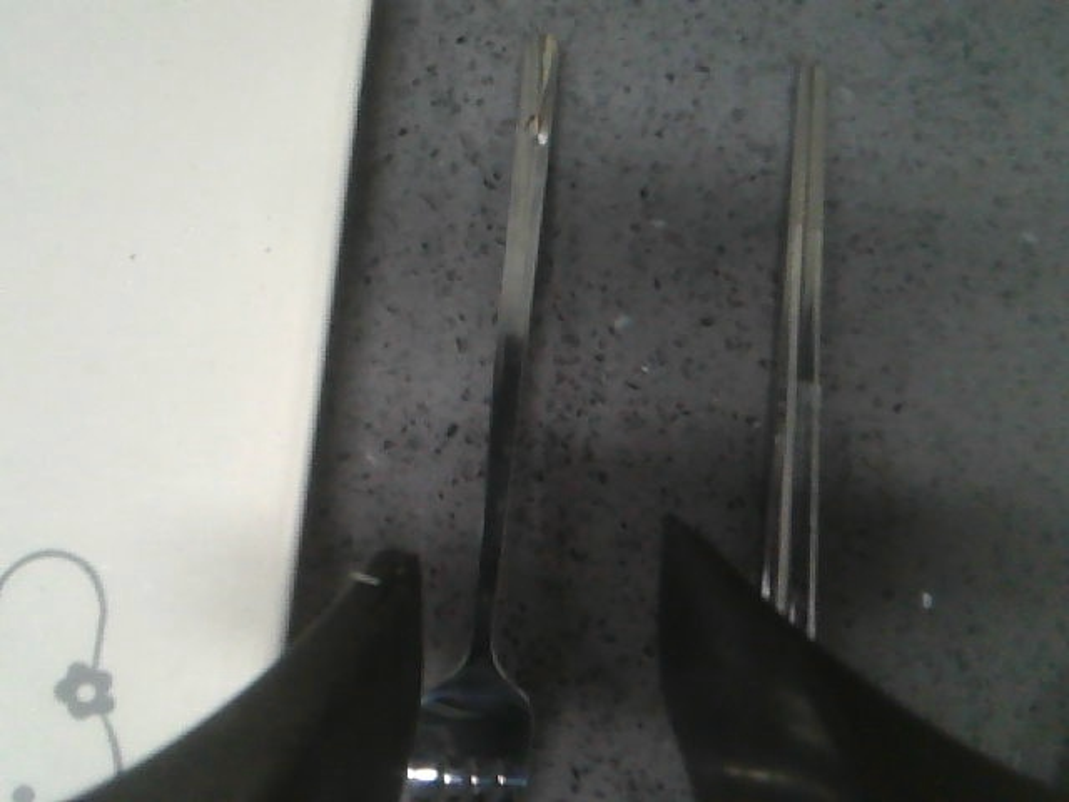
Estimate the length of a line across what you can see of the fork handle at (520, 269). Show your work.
Real size ~ 14.0 cm
Edges: (482, 656), (543, 38)
Size in the image = sqrt((543 - 482)**2 + (656 - 38)**2) = 621 px
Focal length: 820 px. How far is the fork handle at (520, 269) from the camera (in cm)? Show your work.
Distance = focal length * real size / size in the image = 820 * 14.0 / 621 = 18.5 cm
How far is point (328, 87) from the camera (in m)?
0.18
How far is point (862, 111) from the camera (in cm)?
19.5
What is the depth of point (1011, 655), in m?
0.19
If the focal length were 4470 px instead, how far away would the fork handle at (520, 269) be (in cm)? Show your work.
Distance = focal length * real size / size in the image = 4470 * 14.0 / 621 = 100.8 cm
